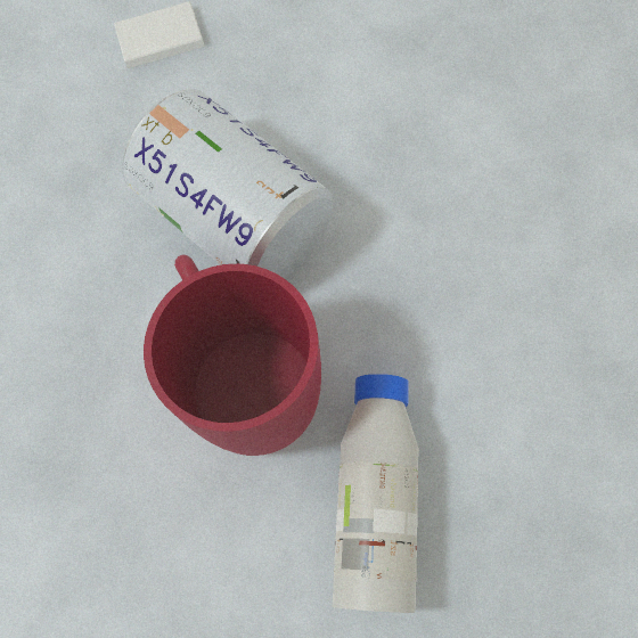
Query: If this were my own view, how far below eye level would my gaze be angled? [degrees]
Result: approx. 70°
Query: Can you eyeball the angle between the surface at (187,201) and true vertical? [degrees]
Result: approx. 42°
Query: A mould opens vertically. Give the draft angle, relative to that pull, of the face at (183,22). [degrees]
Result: approx. 90°
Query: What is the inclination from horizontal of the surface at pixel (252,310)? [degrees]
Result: approx. 87°
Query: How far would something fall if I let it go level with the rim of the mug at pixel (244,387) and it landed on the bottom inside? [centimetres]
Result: approx. 9 cm
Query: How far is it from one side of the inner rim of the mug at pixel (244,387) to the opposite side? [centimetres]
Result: approx. 8 cm
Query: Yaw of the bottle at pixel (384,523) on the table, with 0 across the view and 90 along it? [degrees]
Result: approx. 86°
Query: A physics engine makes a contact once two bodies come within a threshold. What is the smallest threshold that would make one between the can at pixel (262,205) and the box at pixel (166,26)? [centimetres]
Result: approx. 8 cm
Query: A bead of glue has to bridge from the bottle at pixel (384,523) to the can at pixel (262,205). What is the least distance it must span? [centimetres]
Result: approx. 8 cm
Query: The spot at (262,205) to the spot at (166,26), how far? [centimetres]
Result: approx. 21 cm
